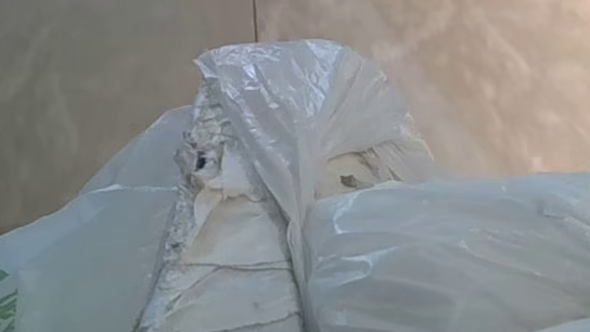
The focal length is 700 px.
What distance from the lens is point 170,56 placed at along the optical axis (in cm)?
95.9

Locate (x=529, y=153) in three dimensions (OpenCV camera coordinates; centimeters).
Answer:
(28.8, -1.7, 90.6)

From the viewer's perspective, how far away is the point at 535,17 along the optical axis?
1042 mm

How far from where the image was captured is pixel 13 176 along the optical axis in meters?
0.83

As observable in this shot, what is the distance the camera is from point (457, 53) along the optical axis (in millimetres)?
994

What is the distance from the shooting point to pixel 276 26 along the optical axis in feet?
3.28

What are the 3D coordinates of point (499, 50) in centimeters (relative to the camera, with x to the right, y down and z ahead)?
(28.1, -16.3, 100.1)

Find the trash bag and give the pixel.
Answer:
(474,265)

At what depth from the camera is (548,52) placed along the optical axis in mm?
1004

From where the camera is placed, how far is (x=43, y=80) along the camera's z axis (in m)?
0.92

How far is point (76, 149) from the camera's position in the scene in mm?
863
